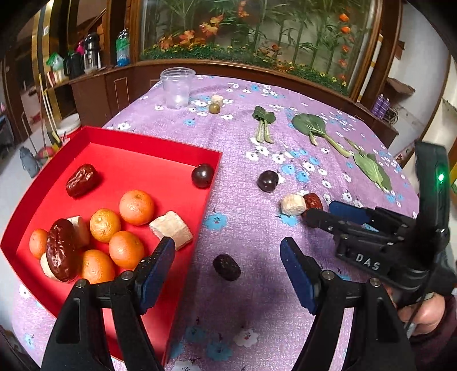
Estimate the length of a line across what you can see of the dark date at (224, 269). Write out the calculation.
Real size ≈ 2.0 cm
Endpoints: (218, 275), (235, 260)
Size in the image = √((235 − 218)² + (275 − 260)²) = 23 px
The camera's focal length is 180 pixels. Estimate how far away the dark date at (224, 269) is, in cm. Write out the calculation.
Depth = focal length × real size / size in the image = 180 × 2.0 / 23 = 15.7 cm
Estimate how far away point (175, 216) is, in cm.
14.8
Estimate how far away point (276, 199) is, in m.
0.22
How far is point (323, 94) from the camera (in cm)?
107.6
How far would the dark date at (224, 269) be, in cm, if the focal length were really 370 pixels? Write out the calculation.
Depth = focal length × real size / size in the image = 370 × 2.0 / 23 = 32.2 cm
